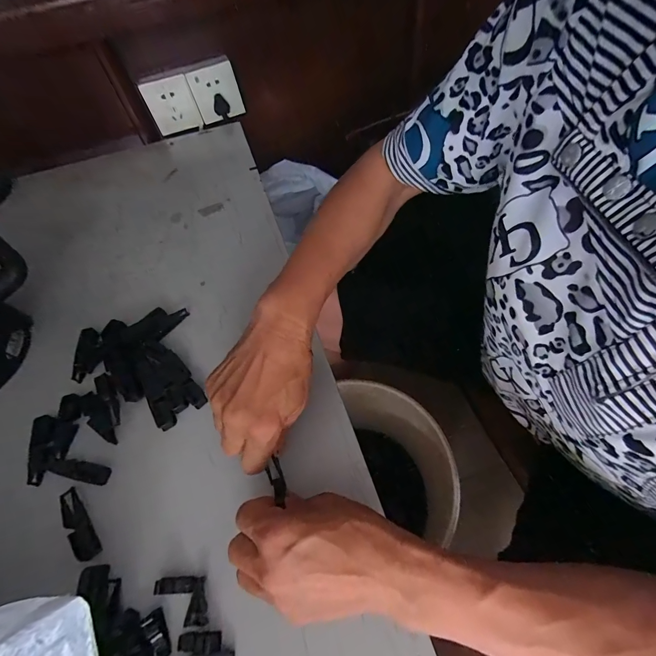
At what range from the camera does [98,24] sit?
1.729 feet

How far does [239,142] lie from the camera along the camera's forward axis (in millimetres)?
696

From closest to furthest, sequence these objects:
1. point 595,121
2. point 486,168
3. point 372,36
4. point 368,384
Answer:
point 595,121, point 486,168, point 368,384, point 372,36

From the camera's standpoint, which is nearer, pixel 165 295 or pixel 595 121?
pixel 595 121

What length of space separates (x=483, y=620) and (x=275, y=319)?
229 millimetres

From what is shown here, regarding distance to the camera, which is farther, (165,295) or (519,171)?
(165,295)

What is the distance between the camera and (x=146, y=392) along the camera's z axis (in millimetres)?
348

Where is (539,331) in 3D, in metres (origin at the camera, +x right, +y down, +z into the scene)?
(0.145, 0.003, 0.234)

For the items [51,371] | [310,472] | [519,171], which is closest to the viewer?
[519,171]

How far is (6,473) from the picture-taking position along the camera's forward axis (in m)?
0.328

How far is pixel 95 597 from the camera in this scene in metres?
0.261

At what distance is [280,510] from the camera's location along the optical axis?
0.757 ft

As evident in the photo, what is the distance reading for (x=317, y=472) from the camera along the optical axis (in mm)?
312

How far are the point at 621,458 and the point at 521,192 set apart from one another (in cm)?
17.4

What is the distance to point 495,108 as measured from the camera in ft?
0.763

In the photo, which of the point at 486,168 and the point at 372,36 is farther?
the point at 372,36

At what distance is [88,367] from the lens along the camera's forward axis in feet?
1.226

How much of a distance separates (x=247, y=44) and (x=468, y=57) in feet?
1.923

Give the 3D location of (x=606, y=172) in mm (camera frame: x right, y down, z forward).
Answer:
(141, -79, 174)

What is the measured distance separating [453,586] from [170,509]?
236 millimetres

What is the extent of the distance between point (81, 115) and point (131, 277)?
1.390 ft

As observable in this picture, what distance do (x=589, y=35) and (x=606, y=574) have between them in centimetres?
31.6

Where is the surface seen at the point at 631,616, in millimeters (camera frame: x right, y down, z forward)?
(171, 163, 194)
